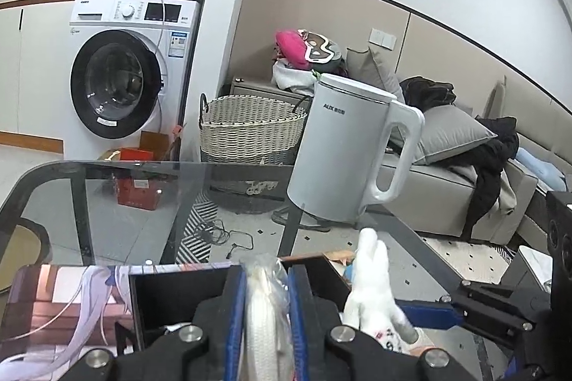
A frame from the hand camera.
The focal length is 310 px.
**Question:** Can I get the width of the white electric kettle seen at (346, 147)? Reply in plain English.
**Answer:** It's about 18.5 cm across.

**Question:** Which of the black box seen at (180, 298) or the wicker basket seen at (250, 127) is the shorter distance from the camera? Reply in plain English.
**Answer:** the black box

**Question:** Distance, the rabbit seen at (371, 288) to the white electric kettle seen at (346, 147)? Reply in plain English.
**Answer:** It's about 31.7 cm.

